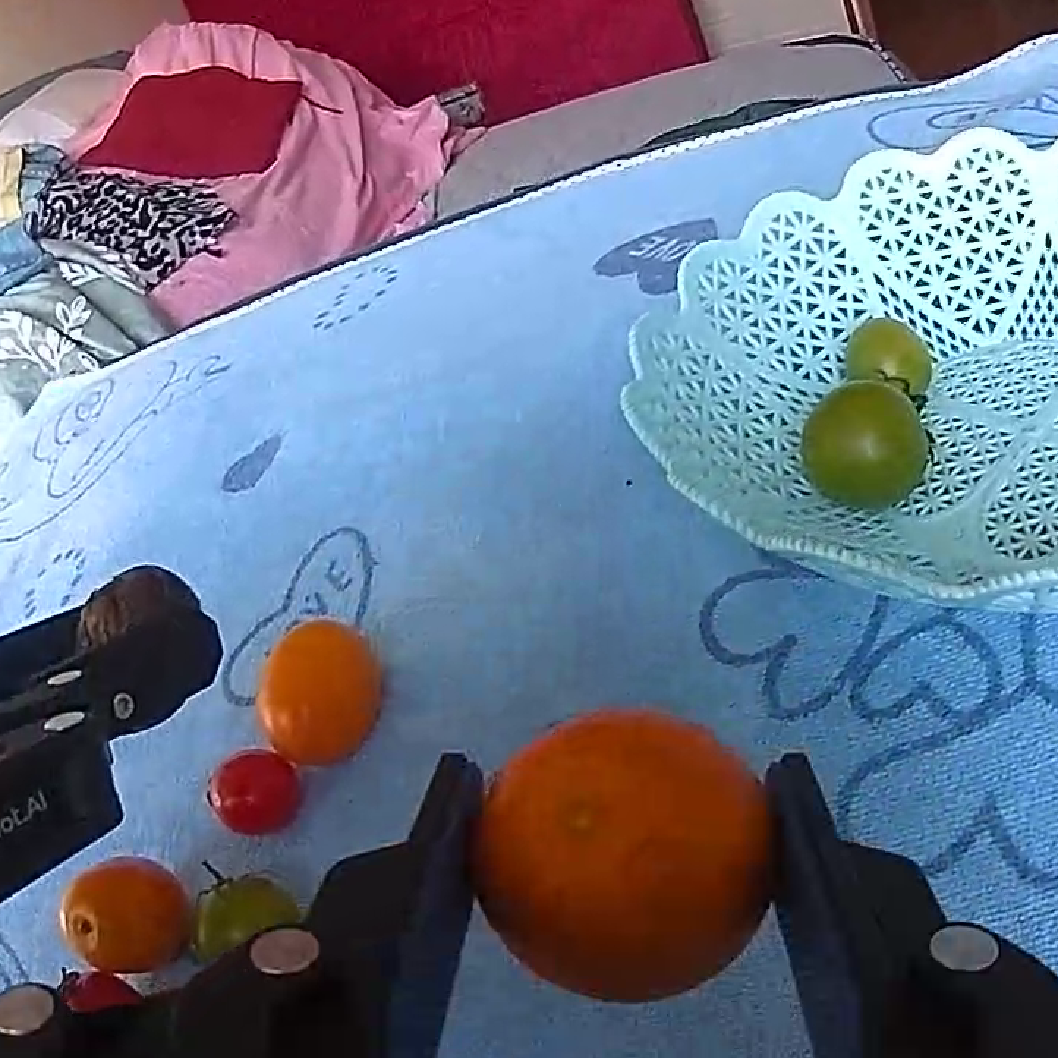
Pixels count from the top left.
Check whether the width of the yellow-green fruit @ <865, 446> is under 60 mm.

yes

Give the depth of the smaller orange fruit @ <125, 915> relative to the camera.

The depth is 203 mm.

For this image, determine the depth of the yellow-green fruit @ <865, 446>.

It's about 229 mm away.

